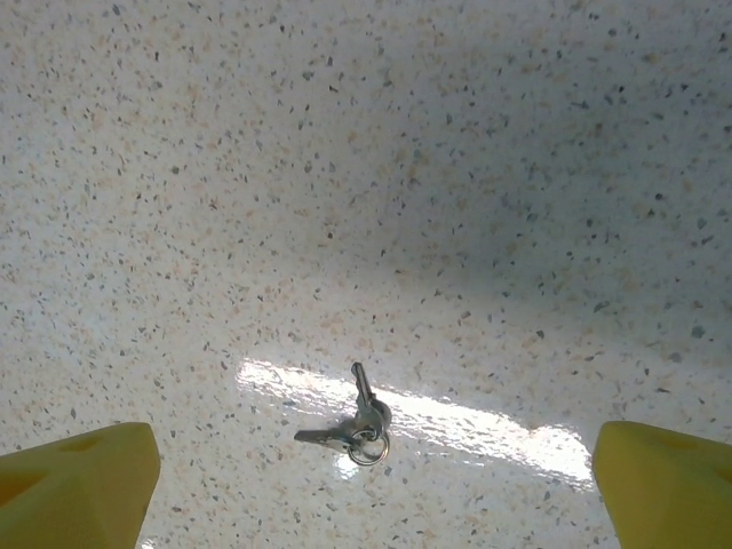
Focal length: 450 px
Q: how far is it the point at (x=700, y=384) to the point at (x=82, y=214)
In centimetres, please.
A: 25.7cm
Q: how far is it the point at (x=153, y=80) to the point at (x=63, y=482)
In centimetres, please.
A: 17.4cm
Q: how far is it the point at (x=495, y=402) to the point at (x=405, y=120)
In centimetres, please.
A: 10.5cm
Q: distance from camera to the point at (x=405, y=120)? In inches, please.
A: 6.3in
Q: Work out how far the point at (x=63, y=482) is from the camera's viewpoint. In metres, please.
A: 0.068m
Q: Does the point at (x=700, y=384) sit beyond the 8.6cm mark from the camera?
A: yes
